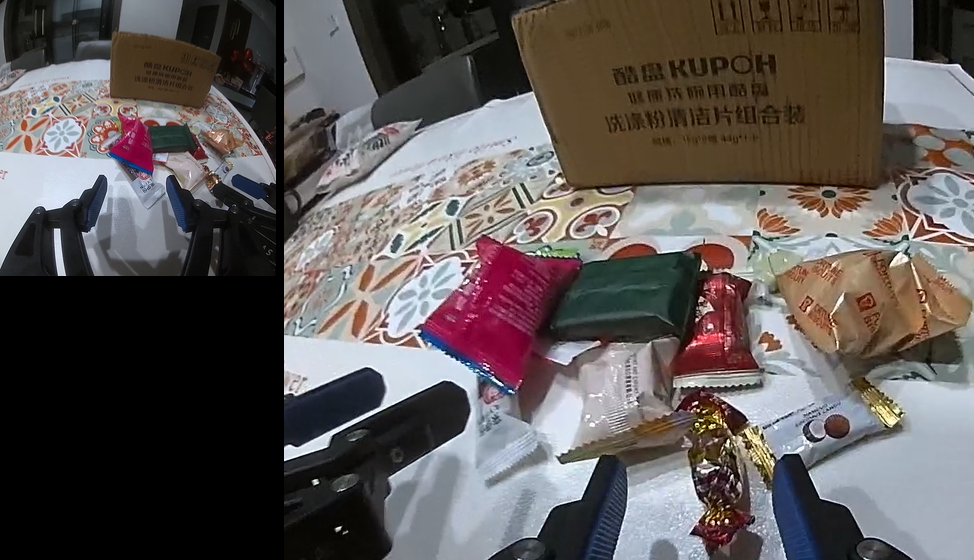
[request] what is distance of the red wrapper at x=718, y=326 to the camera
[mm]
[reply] 179 millimetres
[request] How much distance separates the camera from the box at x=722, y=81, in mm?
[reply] 249 millimetres
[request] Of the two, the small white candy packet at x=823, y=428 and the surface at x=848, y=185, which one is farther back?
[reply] The surface at x=848, y=185
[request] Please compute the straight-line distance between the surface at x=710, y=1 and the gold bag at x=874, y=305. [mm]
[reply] 189 millimetres
